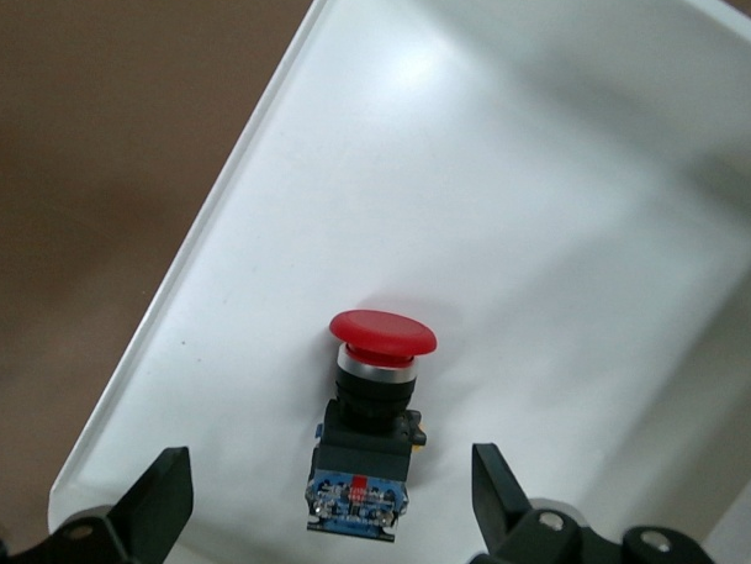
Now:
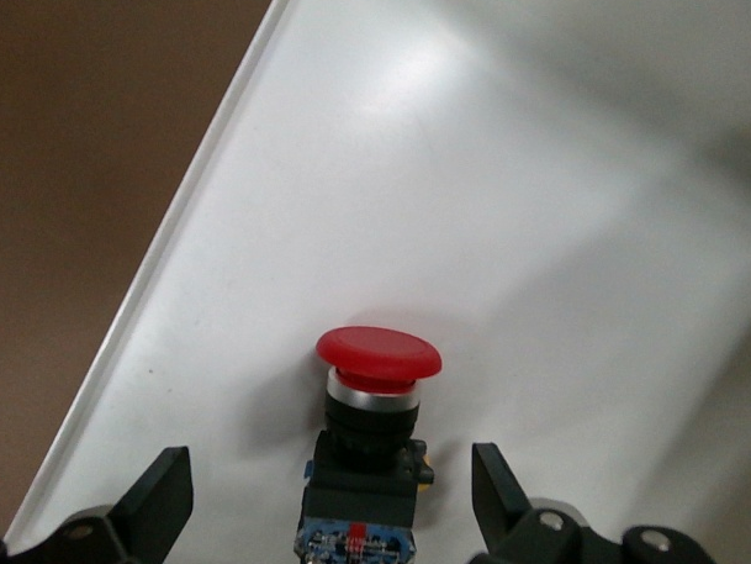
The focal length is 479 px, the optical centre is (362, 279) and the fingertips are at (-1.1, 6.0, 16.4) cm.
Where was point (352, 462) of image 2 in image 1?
[357, 424]
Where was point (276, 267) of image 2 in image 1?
[296, 255]
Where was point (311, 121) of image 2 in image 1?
[330, 129]
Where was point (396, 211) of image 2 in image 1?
[402, 210]
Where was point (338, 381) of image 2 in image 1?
[347, 356]
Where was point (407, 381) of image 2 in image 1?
[406, 358]
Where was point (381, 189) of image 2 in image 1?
[390, 190]
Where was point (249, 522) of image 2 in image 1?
[266, 473]
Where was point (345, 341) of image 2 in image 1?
[355, 321]
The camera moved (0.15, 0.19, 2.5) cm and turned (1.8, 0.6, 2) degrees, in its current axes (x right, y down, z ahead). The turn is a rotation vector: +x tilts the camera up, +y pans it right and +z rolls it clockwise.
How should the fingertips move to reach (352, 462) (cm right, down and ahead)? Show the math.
Match in image 1: (357, 424)
Lens distortion: small
With the camera's turn undone = (357, 424) rotated by (-1.8, -0.6, -2) degrees = (357, 441)
Shift in y = 441 − 462 = -21 px
Pixels from centre = 441 − 279 = 162 px
Depth = (focal length × move down − pixels from centre × move ahead) ÷ shift = (479 × 0.19 − 162 × 2.5) ÷ (-21) = (91.01 − 405) ÷ (-21) = -313.99 ÷ (-21) = 15.0 cm
Right of the camera = (x − centre x) × depth ÷ focal length = (352 − 362) × 15.0 ÷ 479 = -0.3 cm
Down from the camera = (y − centre y) × depth ÷ focal length = (462 − 279) × 15.0 ÷ 479 = 5.7 cm
Offset = (right, down, depth) − fingertips = (-0.3, 5.7, 15.0) − (-1.1, 6.0, 16.4) = (0.8, -0.3, -1.4) cm
Would the fingertips close on that exact spot? yes
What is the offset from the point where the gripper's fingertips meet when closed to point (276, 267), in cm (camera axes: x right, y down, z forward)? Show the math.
Match in image 1: (296, 255)
Lens distortion: small
With the camera's turn undone = (296, 255) rotated by (-1.8, -0.6, -2) degrees = (290, 272)
Shift in x = 290 − 276 = 14 px
Pixels from centre = 290 − 362 = -72 px
Depth = (focal length × move right − pixels from centre × move ahead) ÷ shift = (479 × 0.15 − (-72) × 2.5) ÷ 14 = (71.85 − (-180)) ÷ 14 = 251.85 ÷ 14 = 18.0 cm
Right of the camera = (x − centre x) × depth ÷ focal length = (276 − 362) × 18.0 ÷ 479 = -3.2 cm
Down from the camera = (y − centre y) × depth ÷ focal length = (267 − 279) × 18.0 ÷ 479 = -0.5 cm
Offset = (right, down, depth) − fingertips = (-3.2, -0.5, 18.0) − (-1.1, 6.0, 16.4) = (-2.1, -6.5, 1.6) cm
Would the fingertips close on that exact spot? no
